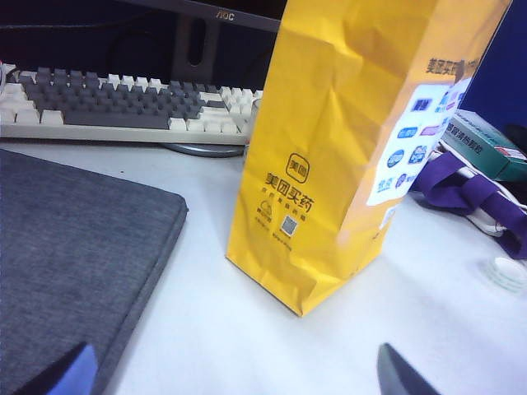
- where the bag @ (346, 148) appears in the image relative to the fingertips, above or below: Above.
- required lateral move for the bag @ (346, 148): Right.
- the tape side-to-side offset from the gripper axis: 0.276 metres to the right.
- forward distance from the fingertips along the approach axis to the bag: 0.157 metres.
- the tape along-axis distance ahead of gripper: 0.272 metres.
